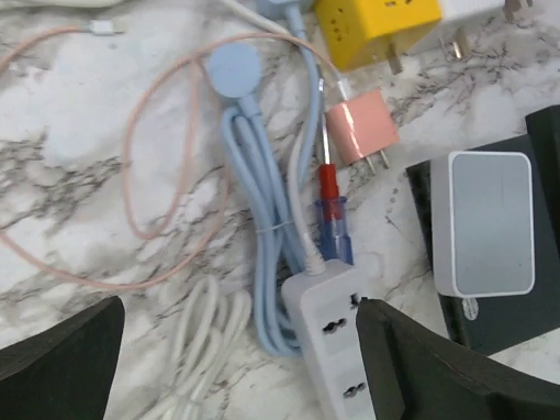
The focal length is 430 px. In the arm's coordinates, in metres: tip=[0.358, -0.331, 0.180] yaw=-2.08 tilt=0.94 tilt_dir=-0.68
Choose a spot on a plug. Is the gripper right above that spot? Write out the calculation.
Plug: at (370, 22)
Spot straight below the gripper: (202, 290)
Error right in the picture ~ 0.101 m
Error up in the picture ~ 0.172 m
Picture right, in the arm's axes = (cos(yaw), sin(yaw)) = (cos(-2.08), sin(-2.08)) = (-0.487, -0.873)
Picture up, in the arm's axes = (-sin(yaw), cos(yaw)) = (0.873, -0.487)
Move = error right * picture right + error up * picture up = 0.101 * (-0.487, -0.873) + 0.172 * (0.873, -0.487) = (0.101, -0.172) m
Target = tip + move = (0.358, -0.331) + (0.101, -0.172) = (0.459, -0.503) m
Length of the move = sqrt(0.101**2 + (-0.172)**2) = 0.199 m
Lined up (within 0.02 m)? 0.199 >= 0.02, so no
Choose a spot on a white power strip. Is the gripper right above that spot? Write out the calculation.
White power strip: at (321, 302)
Spot straight below the gripper: (202, 290)
Error right in the picture ~ 0.069 m
Error up in the picture ~ -0.006 m
Picture right, in the arm's axes = (cos(yaw), sin(yaw)) = (cos(-2.08), sin(-2.08)) = (-0.487, -0.873)
Picture up, in the arm's axes = (-sin(yaw), cos(yaw)) = (0.873, -0.487)
Move = error right * picture right + error up * picture up = 0.069 * (-0.487, -0.873) + (-0.006) * (0.873, -0.487) = (-0.039, -0.057) m
Target = tip + move = (0.358, -0.331) + (-0.039, -0.057) = (0.319, -0.388) m
Length of the move = sqrt((-0.039)**2 + (-0.057)**2) = 0.069 m
Lined up (within 0.02 m)? 0.069 >= 0.02, so no
